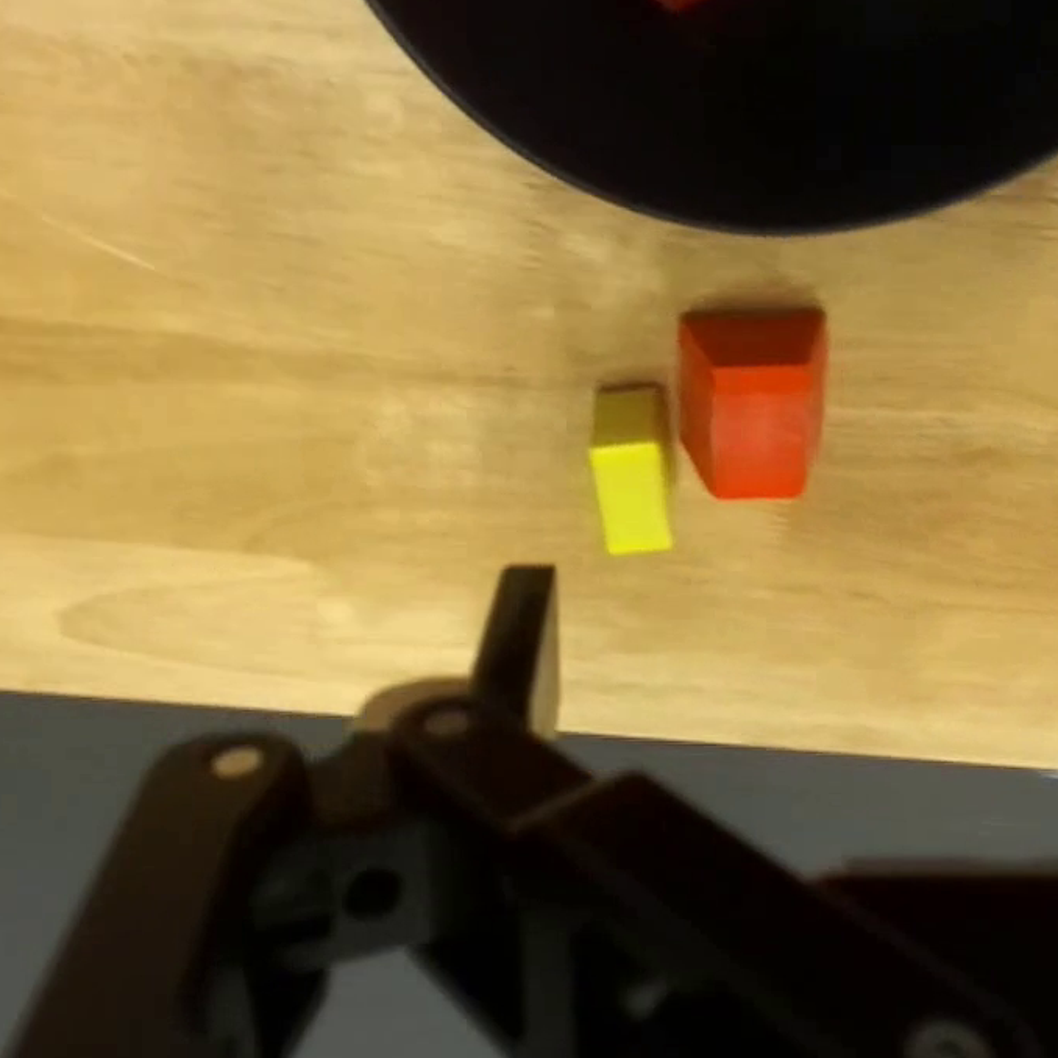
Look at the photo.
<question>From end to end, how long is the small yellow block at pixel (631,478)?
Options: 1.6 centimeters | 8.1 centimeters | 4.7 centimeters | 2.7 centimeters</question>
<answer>4.7 centimeters</answer>
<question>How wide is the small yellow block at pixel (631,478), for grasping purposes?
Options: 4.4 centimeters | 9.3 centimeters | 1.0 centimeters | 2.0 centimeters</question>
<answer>2.0 centimeters</answer>
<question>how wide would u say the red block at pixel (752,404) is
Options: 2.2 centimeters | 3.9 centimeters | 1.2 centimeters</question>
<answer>3.9 centimeters</answer>
